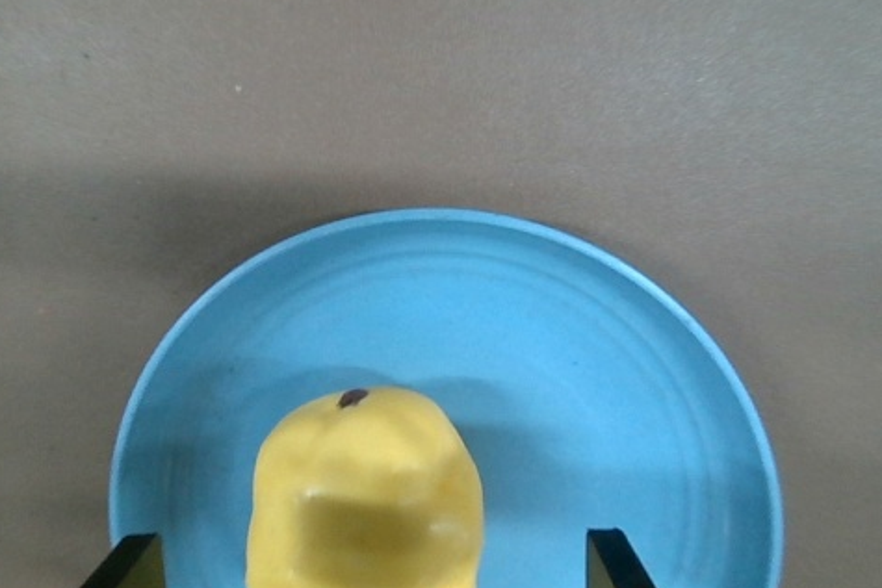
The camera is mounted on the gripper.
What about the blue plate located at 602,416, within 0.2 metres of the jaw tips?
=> Yes.
